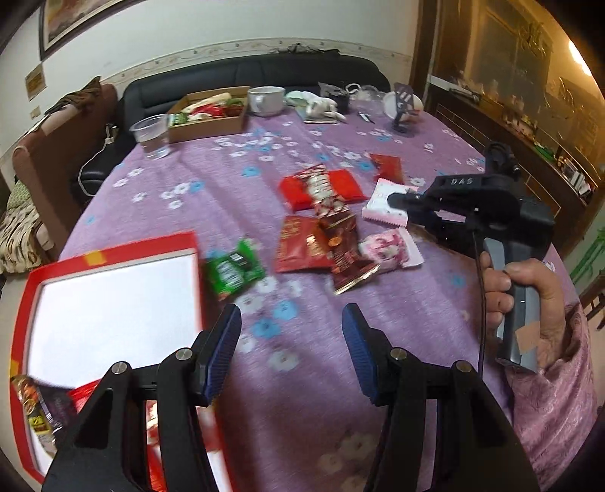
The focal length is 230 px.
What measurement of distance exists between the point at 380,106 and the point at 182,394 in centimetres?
71.1

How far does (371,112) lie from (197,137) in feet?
1.51

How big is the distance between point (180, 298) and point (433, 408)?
23.5 cm

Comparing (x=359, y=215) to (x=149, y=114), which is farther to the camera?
(x=149, y=114)

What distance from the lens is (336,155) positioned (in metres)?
0.38

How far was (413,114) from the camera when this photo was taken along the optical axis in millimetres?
473

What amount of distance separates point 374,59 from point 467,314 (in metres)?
1.81

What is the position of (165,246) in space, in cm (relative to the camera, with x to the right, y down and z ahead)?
(-13.4, -0.7, 20.2)

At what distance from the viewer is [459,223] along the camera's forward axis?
0.682 feet

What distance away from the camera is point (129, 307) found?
17.0cm

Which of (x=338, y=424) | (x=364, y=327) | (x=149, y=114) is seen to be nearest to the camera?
(x=364, y=327)

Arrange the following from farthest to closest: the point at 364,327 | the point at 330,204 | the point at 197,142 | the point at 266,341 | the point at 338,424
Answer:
the point at 197,142, the point at 330,204, the point at 266,341, the point at 338,424, the point at 364,327

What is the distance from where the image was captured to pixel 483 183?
0.14m

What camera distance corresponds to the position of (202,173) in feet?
1.07

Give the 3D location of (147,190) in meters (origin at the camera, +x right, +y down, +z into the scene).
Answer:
(-0.235, -0.096, 0.292)

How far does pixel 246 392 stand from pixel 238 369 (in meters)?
0.02

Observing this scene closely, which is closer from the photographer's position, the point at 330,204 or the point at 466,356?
the point at 466,356

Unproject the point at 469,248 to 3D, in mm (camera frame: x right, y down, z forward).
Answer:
(192, -5, 215)

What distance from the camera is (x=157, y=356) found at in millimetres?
148

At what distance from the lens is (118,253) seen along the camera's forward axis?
0.19 metres

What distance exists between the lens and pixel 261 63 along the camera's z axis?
40.29 inches

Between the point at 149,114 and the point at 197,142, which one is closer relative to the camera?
the point at 197,142
